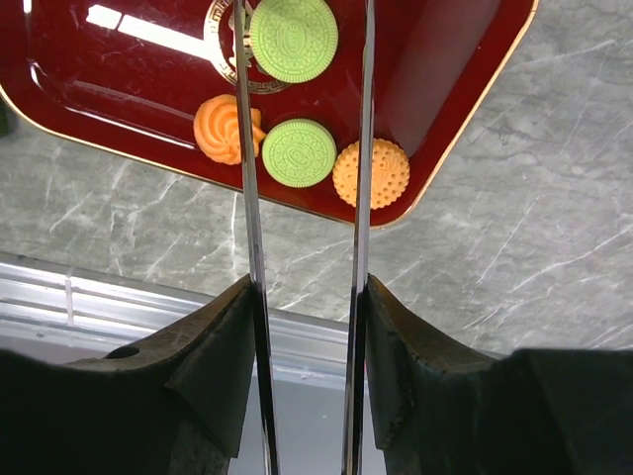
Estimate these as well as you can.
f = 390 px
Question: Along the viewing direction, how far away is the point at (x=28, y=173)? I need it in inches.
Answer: around 9.7 inches

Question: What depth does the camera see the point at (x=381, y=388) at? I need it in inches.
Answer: around 3.9 inches

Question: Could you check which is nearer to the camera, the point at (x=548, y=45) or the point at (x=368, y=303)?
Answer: the point at (x=368, y=303)

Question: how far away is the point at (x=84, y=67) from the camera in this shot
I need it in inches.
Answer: around 8.1 inches

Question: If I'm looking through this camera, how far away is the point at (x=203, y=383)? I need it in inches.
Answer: around 3.3 inches

